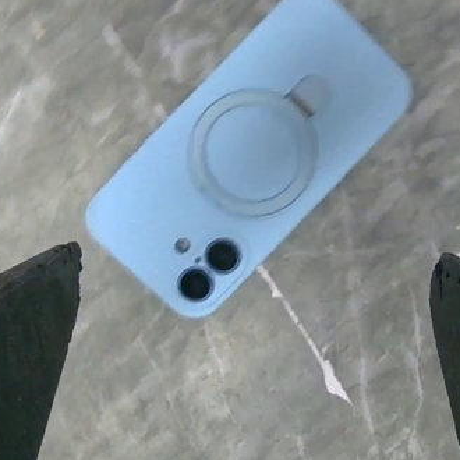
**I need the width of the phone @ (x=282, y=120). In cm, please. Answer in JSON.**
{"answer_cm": 7.5}

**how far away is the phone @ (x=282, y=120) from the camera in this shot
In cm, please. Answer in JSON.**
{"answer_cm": 26.9}

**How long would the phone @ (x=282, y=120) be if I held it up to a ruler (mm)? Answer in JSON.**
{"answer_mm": 150}

